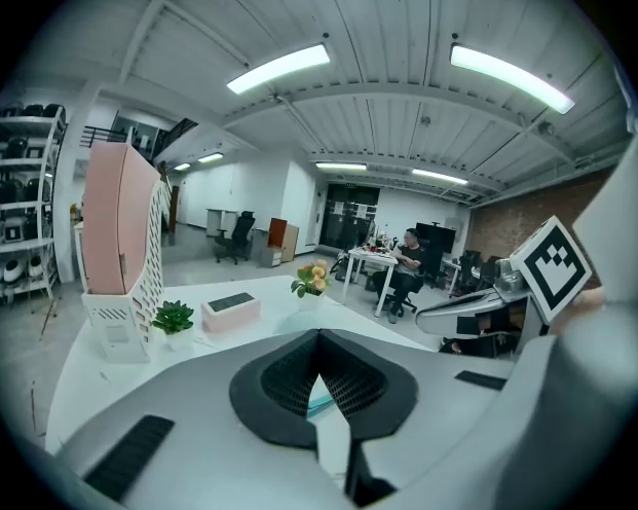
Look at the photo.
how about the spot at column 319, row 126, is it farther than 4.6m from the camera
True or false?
False
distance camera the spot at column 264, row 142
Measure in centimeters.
Approximately 320.8cm
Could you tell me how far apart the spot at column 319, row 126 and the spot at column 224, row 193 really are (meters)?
Approximately 2.999m
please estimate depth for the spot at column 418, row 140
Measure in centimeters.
Approximately 216.6cm
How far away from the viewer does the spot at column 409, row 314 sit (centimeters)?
Approximately 210.8cm
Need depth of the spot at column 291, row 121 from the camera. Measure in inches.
Approximately 91.3in
